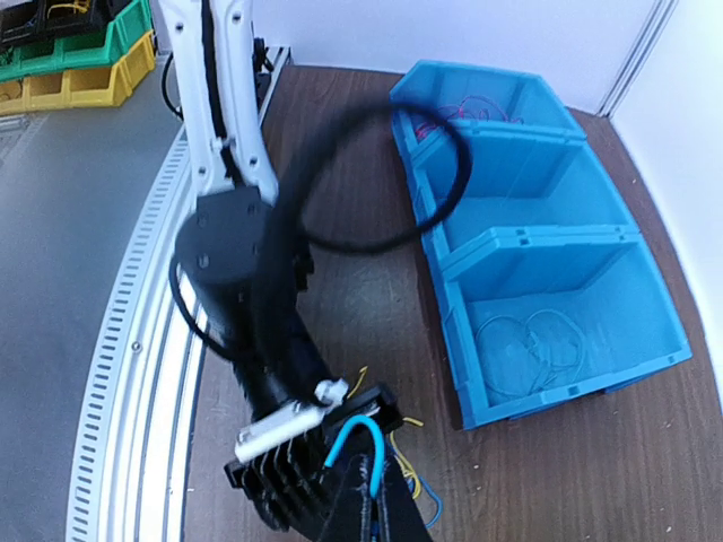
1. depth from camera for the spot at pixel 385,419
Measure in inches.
8.8
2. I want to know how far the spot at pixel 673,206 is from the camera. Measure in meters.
0.551
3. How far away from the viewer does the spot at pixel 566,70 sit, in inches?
26.5
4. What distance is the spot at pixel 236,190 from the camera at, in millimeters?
197
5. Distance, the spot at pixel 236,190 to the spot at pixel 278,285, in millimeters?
62
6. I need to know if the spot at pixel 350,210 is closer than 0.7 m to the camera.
Yes
